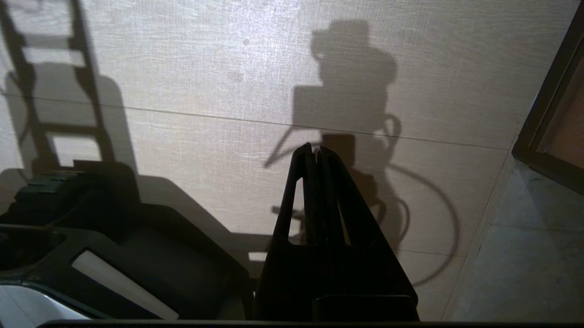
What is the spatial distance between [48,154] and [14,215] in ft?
0.47

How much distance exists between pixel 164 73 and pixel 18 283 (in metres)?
0.29

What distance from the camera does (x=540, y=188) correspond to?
466 millimetres

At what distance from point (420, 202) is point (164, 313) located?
0.39 metres

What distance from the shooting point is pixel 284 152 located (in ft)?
1.47

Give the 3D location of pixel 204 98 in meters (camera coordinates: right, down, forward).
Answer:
(-0.129, -0.094, 0.422)

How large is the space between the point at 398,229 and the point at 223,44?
39.4 cm

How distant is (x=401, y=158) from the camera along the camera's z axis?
0.45m

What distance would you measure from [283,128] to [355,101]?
109 mm

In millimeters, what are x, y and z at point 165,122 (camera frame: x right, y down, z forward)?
(-191, -61, 436)

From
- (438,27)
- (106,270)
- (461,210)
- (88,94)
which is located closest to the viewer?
(106,270)

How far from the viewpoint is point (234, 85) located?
414 mm

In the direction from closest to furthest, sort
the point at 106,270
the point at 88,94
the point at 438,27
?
1. the point at 106,270
2. the point at 438,27
3. the point at 88,94

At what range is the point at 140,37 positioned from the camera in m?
0.39

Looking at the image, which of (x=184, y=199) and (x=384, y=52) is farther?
(x=184, y=199)

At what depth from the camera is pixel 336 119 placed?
1.401 ft

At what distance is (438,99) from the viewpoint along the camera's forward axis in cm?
41.3

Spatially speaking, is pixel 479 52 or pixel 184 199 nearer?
pixel 479 52

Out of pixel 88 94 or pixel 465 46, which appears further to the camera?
pixel 88 94

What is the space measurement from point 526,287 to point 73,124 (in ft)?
2.70

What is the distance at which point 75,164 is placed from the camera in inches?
18.28

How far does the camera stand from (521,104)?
41.3 cm

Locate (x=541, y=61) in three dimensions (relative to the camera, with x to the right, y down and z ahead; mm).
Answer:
(333, -137, 393)
